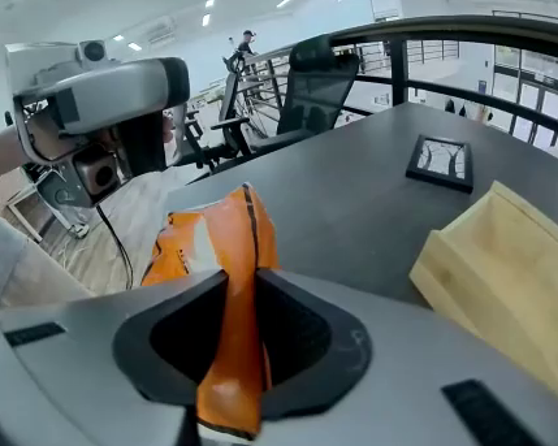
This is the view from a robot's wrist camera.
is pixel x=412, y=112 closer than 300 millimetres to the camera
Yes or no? No
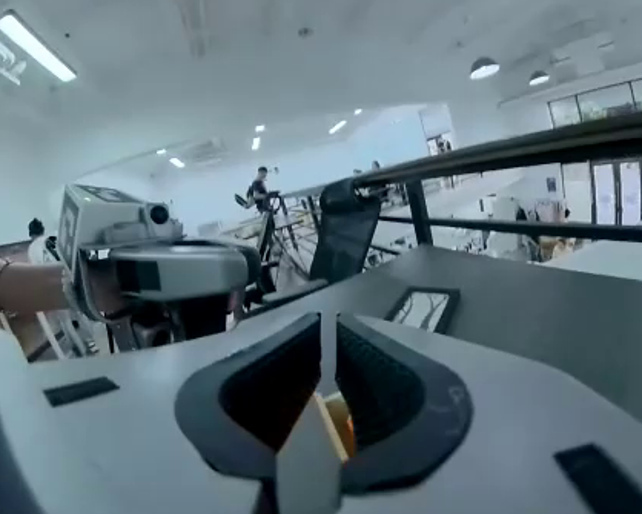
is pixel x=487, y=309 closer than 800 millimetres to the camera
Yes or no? Yes
